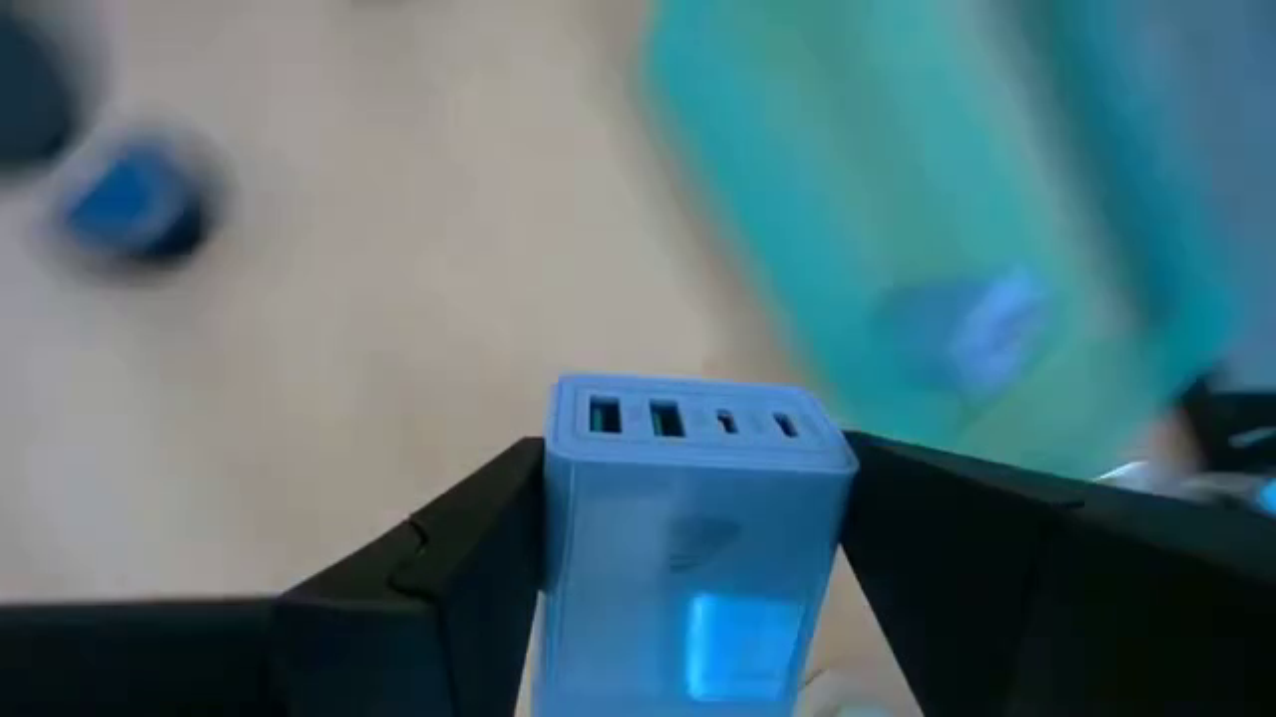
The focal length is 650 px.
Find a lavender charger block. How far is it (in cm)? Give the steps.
Location: (686, 568)
Edges: (548, 544), (832, 558)
Size in pixels = √((832 − 548)² + (558 − 544)²) = 284 px
True size ≈ 4.2 cm
Depth = focal length × true size ÷ size in pixels = 650 × 4.2 ÷ 284 = 9.6 cm
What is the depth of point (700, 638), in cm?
9.8
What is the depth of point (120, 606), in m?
0.035
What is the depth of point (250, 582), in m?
0.214
